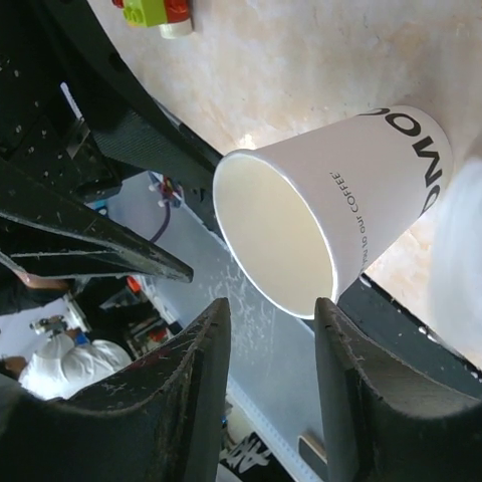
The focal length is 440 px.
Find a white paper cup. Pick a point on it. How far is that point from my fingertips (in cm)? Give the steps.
Where the fingertips would meet: at (272, 304), depth ≈ 14.9 cm
White paper cup: at (320, 196), depth ≈ 16.9 cm
Forward = object depth - fingertip depth = 16.9 - 14.9 = 2.0 cm
Right of the fingertips ≈ 1.8 cm
Down from the fingertips ≈ -3.9 cm
Distance = sqrt(forward^2 + right^2 + down^2) = sqrt(2.0^2 + 1.8^2 + (-3.9)^2) = 4.7 cm
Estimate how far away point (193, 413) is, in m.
0.080
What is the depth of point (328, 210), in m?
0.169
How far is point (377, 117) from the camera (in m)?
0.224
